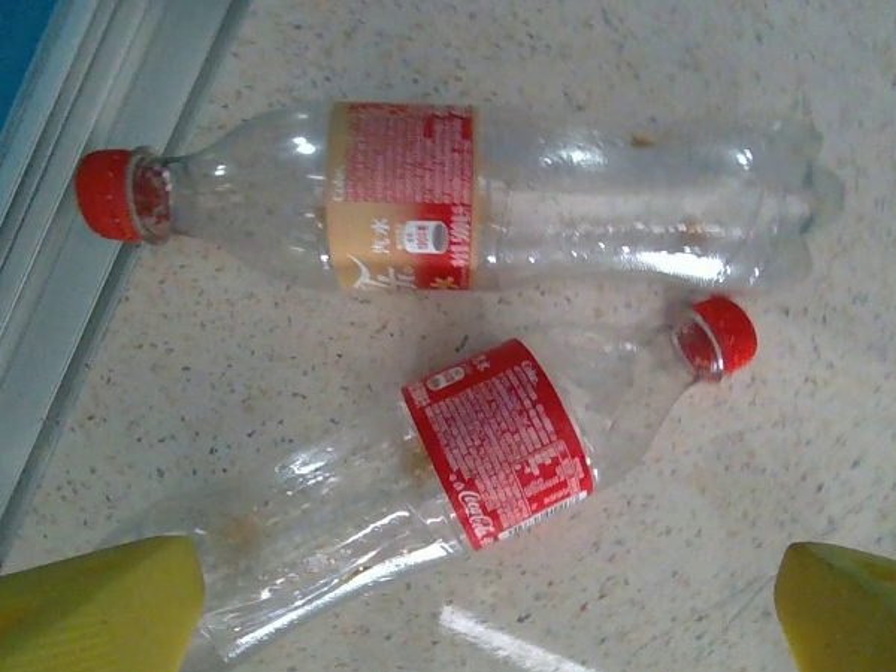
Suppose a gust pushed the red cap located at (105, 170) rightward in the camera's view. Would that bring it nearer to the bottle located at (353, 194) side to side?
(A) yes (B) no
(A)
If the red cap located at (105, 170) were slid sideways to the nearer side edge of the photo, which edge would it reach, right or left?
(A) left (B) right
(A)
